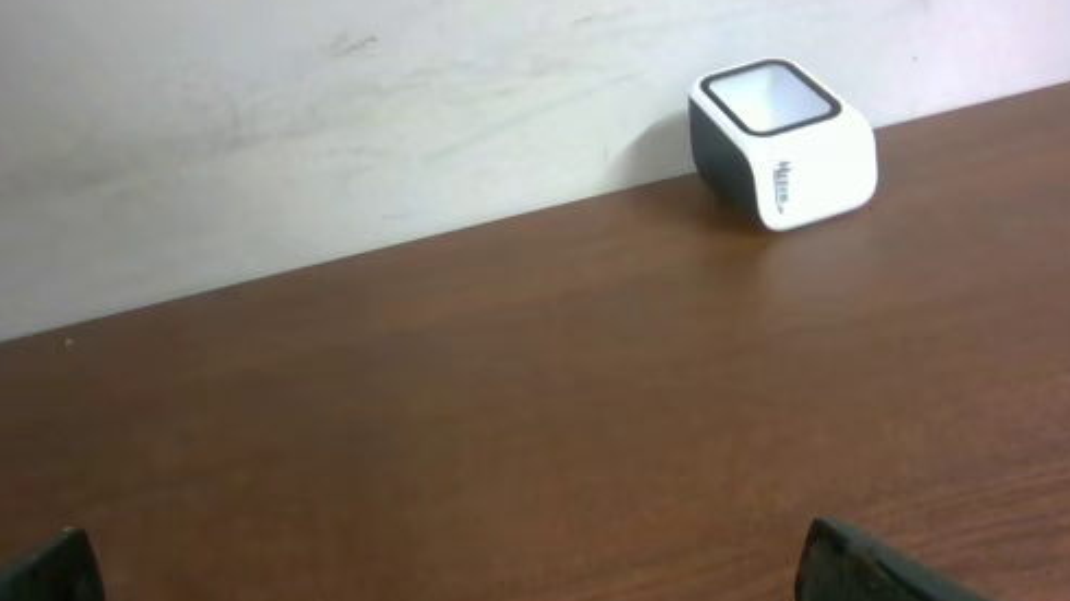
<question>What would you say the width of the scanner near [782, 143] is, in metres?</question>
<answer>0.126 metres</answer>
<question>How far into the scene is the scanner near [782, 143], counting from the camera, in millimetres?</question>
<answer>478 millimetres</answer>
